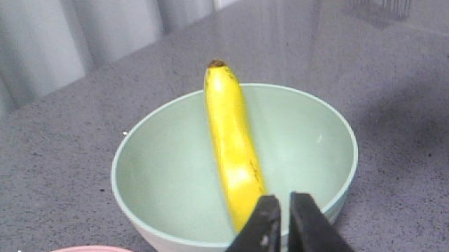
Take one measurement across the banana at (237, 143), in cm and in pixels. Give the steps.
Actual span ≈ 3.6 cm
Edge pixels: (213, 150), (252, 140)
Span in the image = sqrt((252 - 213)^2 + (150 - 140)^2) = 40 px
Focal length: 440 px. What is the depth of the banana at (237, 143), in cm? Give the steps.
Depth = focal length * actual span / span in the image = 440 * 3.6 / 40 = 39.6 cm
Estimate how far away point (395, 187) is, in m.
0.453
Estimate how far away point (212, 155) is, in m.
0.452
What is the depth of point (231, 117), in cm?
40.1
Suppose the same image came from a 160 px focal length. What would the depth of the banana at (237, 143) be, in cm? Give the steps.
Depth = focal length * actual span / span in the image = 160 * 3.6 / 40 = 14.4 cm
